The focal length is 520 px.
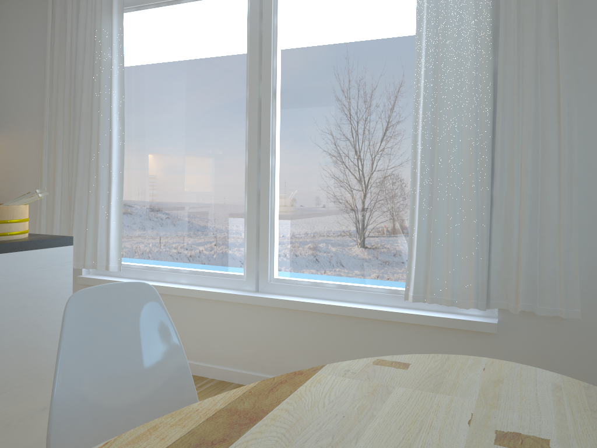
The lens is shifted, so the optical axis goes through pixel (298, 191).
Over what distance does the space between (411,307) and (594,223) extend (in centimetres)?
97

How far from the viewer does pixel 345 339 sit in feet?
9.26

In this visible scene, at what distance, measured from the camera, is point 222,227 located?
128 inches

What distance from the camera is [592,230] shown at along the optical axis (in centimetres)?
234

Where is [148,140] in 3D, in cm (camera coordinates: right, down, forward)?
(-101, -35, 350)

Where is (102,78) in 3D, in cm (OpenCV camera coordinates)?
(-130, -75, 344)

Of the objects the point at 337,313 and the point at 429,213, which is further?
the point at 337,313

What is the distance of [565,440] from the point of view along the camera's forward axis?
36.5 inches

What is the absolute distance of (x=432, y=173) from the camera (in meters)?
2.59

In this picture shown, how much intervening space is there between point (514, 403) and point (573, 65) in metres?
1.77

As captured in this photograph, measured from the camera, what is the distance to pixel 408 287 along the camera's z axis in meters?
2.63

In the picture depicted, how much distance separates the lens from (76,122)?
351cm

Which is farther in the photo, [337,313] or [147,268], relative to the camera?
[147,268]

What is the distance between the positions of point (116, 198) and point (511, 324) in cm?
249

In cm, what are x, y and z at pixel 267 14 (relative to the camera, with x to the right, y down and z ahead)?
(-18, -106, 309)

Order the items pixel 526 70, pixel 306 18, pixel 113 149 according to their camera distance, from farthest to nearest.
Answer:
pixel 113 149 > pixel 306 18 > pixel 526 70

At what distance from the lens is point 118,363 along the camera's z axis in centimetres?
141

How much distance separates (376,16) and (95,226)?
222 centimetres

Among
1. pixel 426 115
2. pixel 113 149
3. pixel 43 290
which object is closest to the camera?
pixel 43 290

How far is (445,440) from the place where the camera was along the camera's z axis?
0.92 m

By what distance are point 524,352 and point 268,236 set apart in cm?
149

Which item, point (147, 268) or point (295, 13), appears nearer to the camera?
point (295, 13)

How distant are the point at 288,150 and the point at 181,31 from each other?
112 cm
